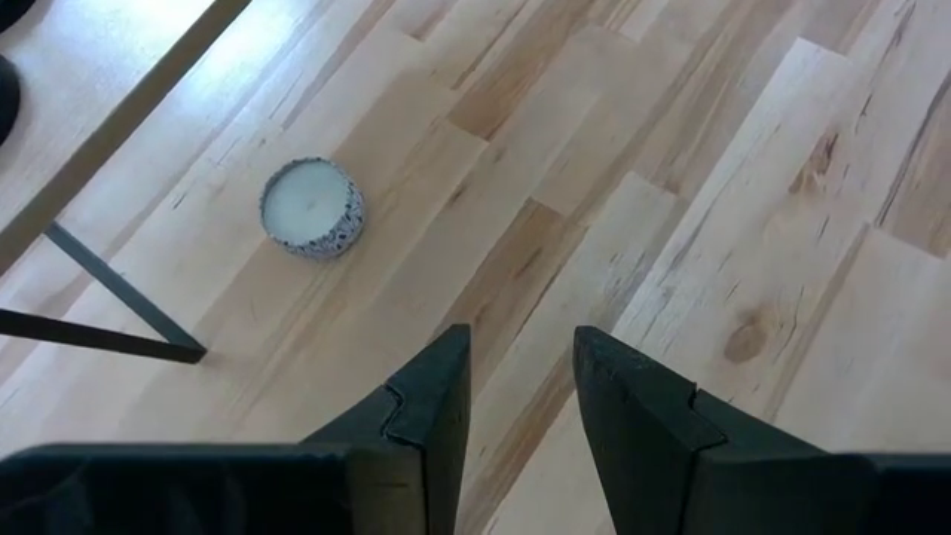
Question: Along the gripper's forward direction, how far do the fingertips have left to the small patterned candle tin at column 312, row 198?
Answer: 196mm

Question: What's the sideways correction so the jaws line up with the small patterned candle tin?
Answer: 113mm to the left

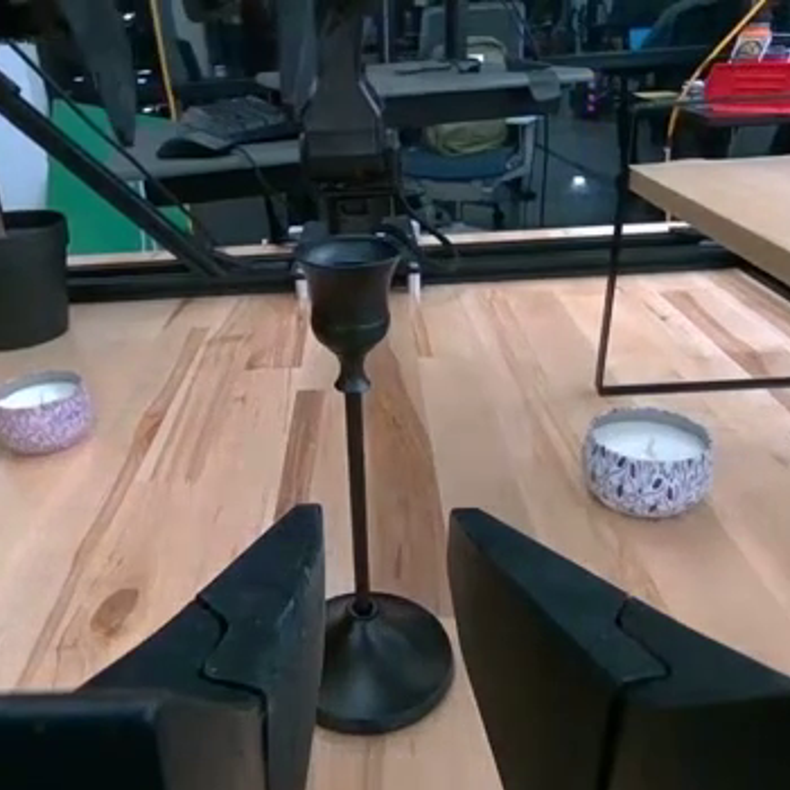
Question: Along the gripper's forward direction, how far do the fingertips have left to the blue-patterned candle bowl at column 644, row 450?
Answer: 243mm

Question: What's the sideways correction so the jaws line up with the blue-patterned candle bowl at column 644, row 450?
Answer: 147mm to the right

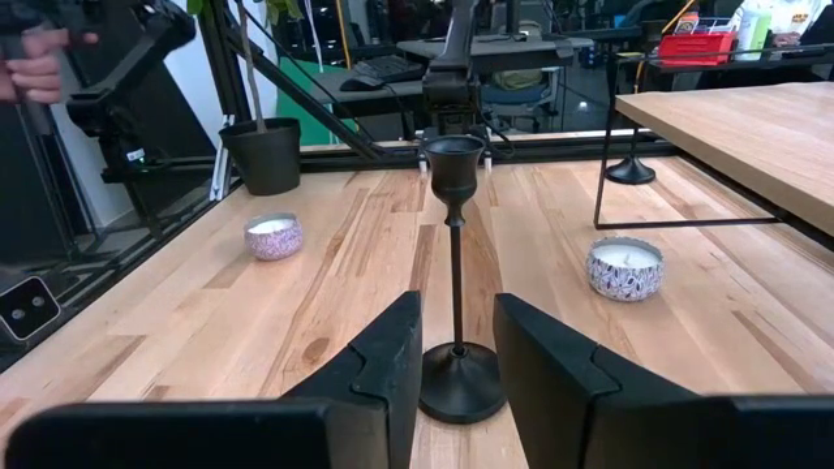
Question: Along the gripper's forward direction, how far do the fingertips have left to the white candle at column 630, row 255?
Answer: 245mm

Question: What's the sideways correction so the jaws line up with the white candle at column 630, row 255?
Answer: 168mm to the right

